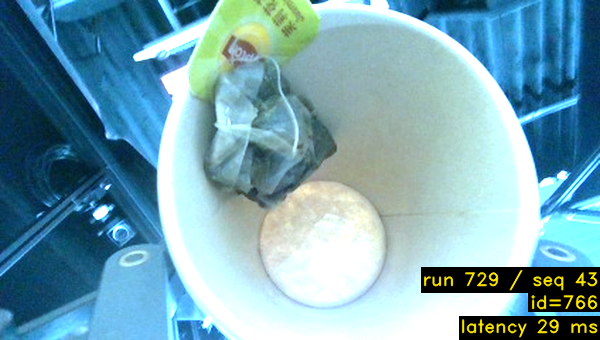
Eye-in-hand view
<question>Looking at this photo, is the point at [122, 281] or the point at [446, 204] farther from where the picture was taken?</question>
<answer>The point at [446, 204].</answer>
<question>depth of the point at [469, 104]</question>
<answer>0.081 metres.</answer>
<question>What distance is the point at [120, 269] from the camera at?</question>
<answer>0.065 metres.</answer>
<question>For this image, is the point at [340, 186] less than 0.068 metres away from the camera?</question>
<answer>No.</answer>
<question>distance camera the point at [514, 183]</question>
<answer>0.072 metres.</answer>
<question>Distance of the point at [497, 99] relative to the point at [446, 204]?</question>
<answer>0.034 metres.</answer>
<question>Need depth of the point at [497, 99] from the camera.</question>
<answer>0.075 metres.</answer>
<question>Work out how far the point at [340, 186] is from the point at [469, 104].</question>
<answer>0.088 metres.</answer>
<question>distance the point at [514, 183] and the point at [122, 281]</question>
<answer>0.089 metres.</answer>
